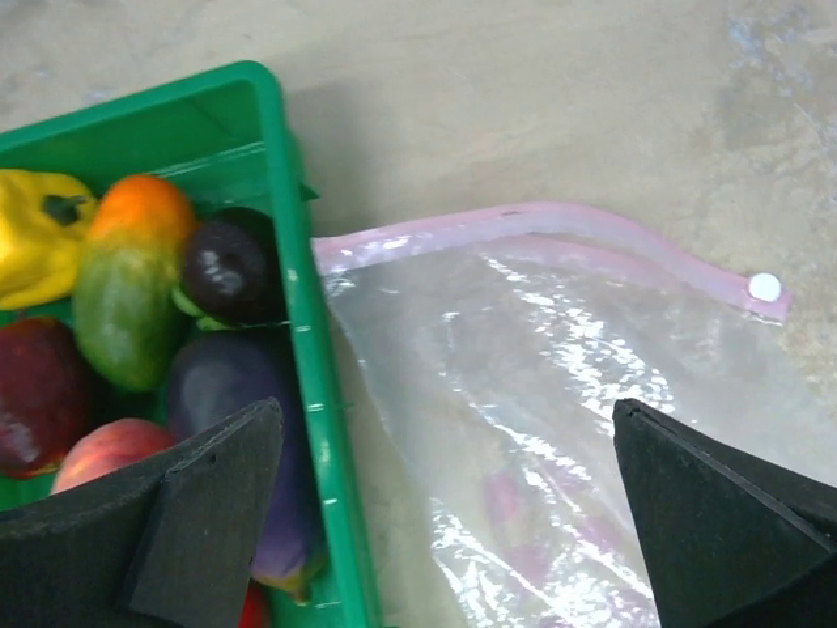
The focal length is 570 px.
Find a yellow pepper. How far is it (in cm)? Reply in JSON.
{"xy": [15, 215], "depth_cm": 30.0}
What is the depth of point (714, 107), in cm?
31.8
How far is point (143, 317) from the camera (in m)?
0.306
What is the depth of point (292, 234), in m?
0.281
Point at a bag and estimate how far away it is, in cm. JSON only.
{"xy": [523, 313], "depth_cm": 32.3}
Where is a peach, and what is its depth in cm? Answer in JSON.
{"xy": [127, 438], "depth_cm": 29.1}
